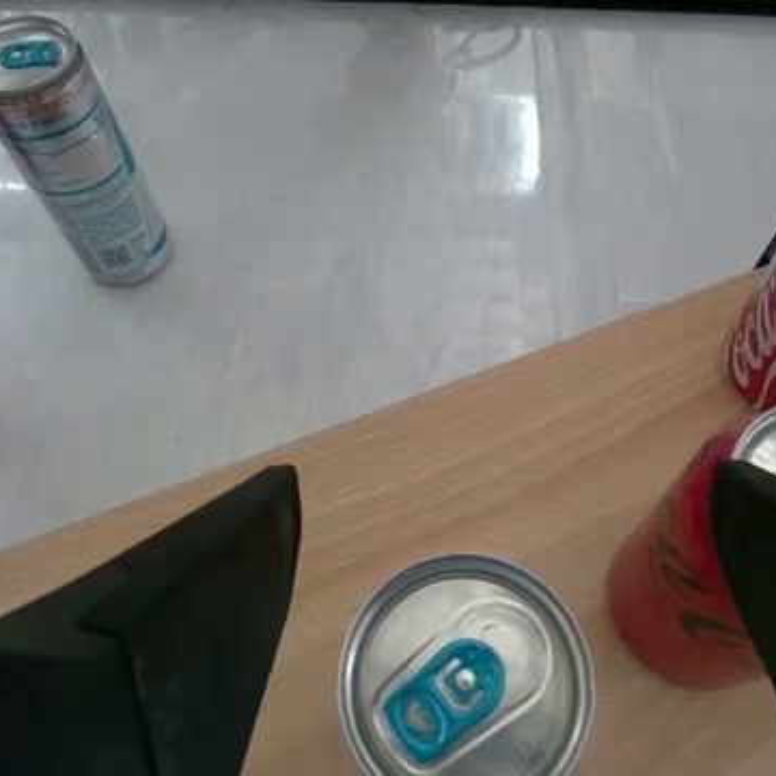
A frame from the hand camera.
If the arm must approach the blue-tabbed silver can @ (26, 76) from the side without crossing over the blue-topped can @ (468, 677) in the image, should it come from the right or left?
left
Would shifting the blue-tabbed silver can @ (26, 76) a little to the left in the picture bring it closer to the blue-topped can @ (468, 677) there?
no
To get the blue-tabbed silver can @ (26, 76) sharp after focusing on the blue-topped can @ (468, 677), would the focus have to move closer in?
no
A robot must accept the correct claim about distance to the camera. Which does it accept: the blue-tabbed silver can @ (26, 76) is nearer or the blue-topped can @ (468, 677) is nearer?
the blue-topped can is nearer
